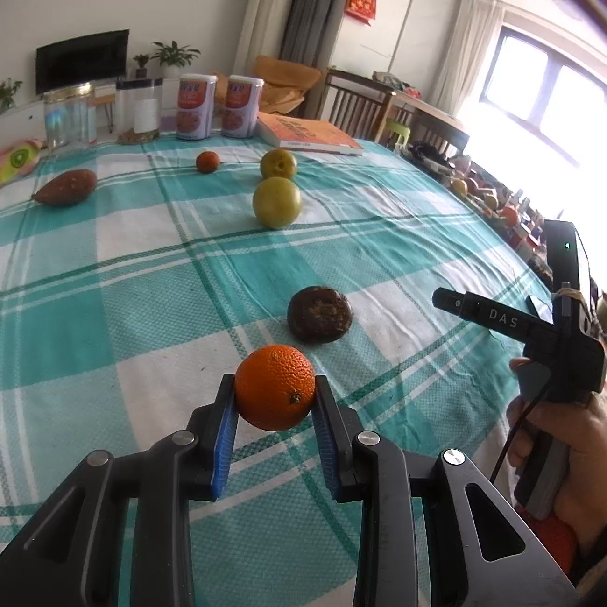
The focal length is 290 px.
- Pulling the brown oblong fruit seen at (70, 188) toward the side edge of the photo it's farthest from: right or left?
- right
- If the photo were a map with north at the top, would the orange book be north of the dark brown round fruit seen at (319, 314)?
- yes
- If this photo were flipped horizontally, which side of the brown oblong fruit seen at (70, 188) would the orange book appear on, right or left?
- left
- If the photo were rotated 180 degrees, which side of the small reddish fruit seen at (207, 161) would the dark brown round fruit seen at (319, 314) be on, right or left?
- left
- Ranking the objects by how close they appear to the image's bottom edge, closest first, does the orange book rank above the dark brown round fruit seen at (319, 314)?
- no
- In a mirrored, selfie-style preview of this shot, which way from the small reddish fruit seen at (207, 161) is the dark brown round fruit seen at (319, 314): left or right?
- left
